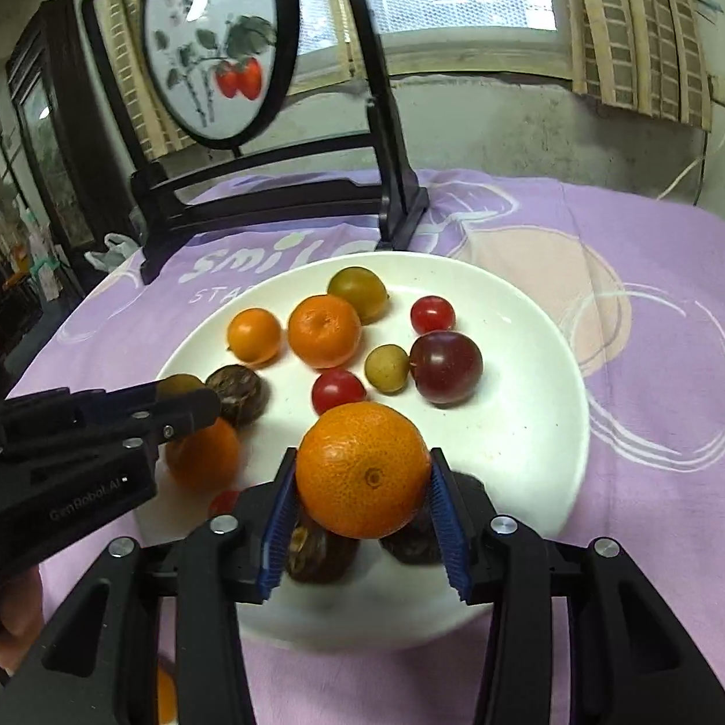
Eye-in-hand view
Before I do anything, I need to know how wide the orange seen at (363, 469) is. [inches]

My estimate is 1.6 in.

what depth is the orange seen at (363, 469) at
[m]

Around 0.094 m.

